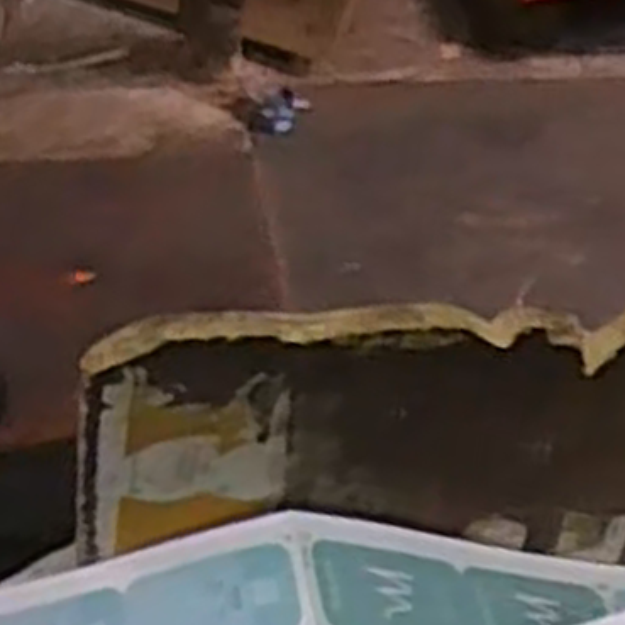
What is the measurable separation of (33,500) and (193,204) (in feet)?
1.355

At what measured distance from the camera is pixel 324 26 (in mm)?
1672

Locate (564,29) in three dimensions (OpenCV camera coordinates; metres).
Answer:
(0.328, -0.371, 1.796)

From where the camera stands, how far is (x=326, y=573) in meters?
0.745

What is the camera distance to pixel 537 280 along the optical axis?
56.03 inches

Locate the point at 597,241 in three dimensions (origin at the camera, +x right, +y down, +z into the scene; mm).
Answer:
(292, -76, 1449)

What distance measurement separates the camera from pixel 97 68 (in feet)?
5.479

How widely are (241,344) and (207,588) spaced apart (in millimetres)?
150

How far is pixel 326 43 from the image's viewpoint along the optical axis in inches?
66.38

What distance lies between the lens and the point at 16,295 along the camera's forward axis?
1.332 metres

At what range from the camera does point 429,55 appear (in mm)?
1766

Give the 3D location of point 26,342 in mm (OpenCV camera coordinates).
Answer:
(-285, 31, 1336)

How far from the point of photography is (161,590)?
75.4 cm

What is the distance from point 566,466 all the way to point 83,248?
2.354 ft

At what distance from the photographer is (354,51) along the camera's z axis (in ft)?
5.622
